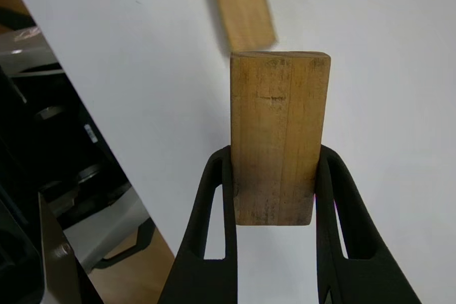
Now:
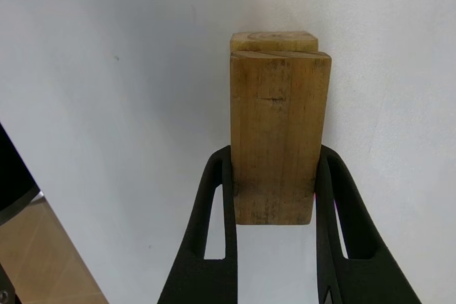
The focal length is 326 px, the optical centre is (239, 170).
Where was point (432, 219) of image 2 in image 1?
[416, 106]
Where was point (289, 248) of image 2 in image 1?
hidden
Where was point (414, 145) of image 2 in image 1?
[375, 43]
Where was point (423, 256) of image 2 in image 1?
[423, 143]
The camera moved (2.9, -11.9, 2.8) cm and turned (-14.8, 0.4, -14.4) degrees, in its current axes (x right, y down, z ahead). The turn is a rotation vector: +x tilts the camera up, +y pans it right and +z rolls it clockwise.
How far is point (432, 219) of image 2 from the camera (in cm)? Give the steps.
Same point in image 1: (416, 106)
Lens distortion: small
Corrected for the turn = (416, 106) rotated by (14.8, -0.4, 14.4) degrees = (447, 64)
Disparity in y = 64 - 219 = -155 px
Pixels from centre = 64 - 170 = -106 px
Depth = (focal length · move down - pixels from centre · move ahead) / disparity = (326 · (-11.9) - (-106) · 2.8) / (-155) = (-3879.4 - (-296.8)) / (-155) = -3582.6 / (-155) = 23.1 cm
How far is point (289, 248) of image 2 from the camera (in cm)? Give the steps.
Same point in image 1: hidden, so can't triangulate
Depth ≈ 22.9 cm
